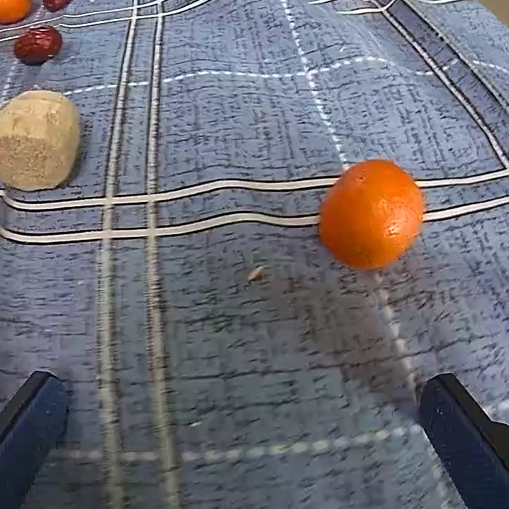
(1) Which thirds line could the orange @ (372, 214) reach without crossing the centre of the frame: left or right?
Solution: right
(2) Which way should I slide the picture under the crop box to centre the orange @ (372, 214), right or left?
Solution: left
